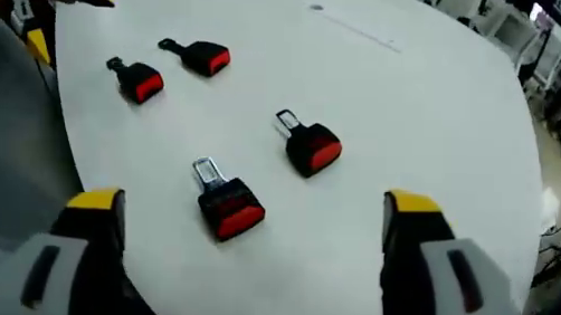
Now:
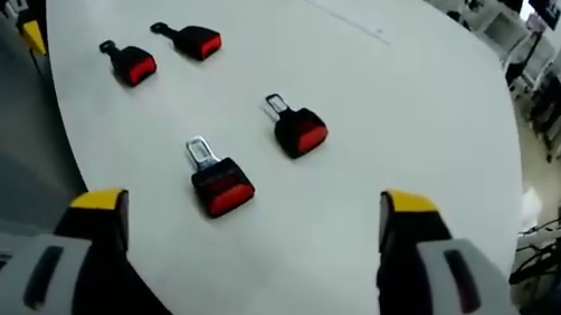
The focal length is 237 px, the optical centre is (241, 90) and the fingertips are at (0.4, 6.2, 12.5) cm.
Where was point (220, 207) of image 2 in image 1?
[229, 229]
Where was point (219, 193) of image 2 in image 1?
[227, 215]
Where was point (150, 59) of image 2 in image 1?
[157, 76]
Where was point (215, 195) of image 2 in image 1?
[223, 217]
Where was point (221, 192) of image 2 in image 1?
[230, 214]
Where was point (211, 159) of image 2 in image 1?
[219, 179]
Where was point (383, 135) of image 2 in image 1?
[397, 146]
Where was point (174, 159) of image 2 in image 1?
[181, 179]
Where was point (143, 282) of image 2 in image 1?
[148, 306]
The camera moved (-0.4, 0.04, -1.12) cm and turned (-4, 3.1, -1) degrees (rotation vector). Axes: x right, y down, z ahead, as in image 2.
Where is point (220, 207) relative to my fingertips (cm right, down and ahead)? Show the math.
In image 1: (229, 229)
Lens distortion: too large to triangulate
Depth by eye ≈ 20.0 cm
Right of the camera ≈ -2.0 cm
Down from the camera ≈ 10.9 cm
Offset = (right, down, depth) − fingertips = (-2.0, 10.9, 20.0) − (0.4, 6.2, 12.5) = (-2.4, 4.7, 7.5) cm
Would closing now pinch that exact spot? no
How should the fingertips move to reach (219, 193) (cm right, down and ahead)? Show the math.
In image 1: (227, 215)
Lens distortion: too large to triangulate
Depth by eye ≈ 20.2 cm
Right of the camera ≈ -2.0 cm
Down from the camera ≈ 9.5 cm
Offset = (right, down, depth) − fingertips = (-2.0, 9.5, 20.2) − (0.4, 6.2, 12.5) = (-2.4, 3.3, 7.7) cm
Would closing now pinch that exact spot? no
